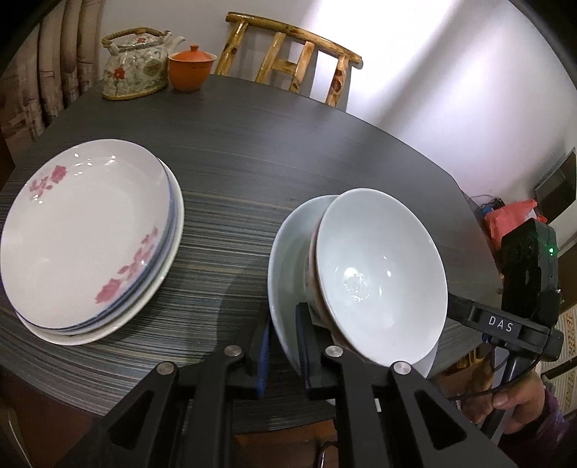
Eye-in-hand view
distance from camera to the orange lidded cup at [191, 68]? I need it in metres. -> 0.251
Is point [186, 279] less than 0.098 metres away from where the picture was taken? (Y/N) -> N
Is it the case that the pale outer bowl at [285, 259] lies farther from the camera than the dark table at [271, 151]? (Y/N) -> N
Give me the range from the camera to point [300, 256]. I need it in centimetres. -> 13.2
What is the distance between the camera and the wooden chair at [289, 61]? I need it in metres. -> 0.463
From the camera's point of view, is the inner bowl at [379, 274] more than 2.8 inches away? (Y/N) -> Y
